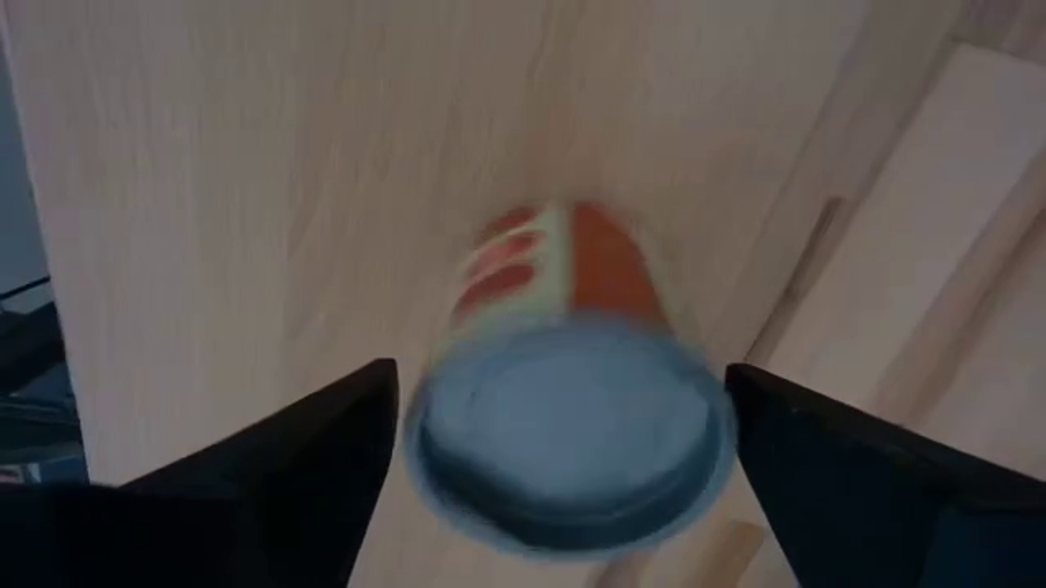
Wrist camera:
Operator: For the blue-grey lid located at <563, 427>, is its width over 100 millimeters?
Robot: No
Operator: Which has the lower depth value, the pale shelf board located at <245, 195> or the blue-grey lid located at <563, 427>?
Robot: The blue-grey lid
